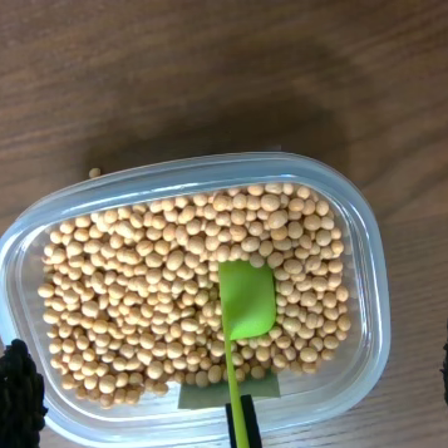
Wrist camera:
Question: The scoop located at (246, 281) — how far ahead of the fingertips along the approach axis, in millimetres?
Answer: approximately 77 mm

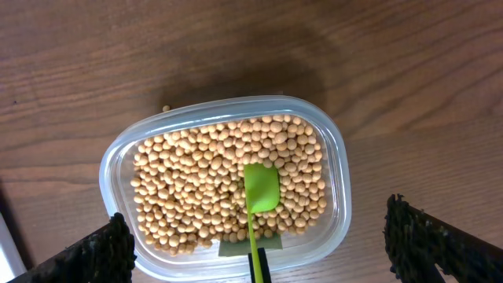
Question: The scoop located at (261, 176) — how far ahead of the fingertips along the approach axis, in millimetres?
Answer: approximately 78 mm

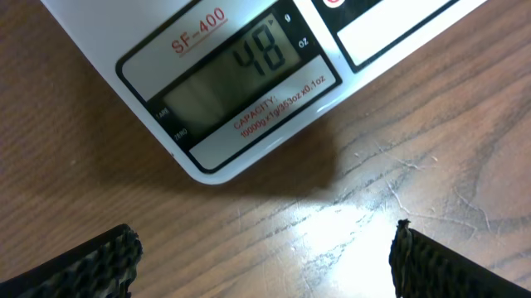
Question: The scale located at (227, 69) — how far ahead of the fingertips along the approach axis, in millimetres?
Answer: approximately 34 mm

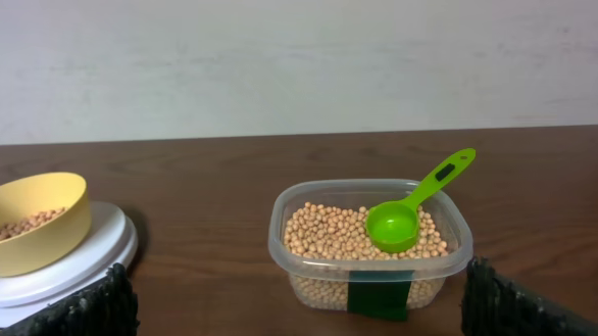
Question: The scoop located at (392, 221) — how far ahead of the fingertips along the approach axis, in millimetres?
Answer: approximately 179 mm

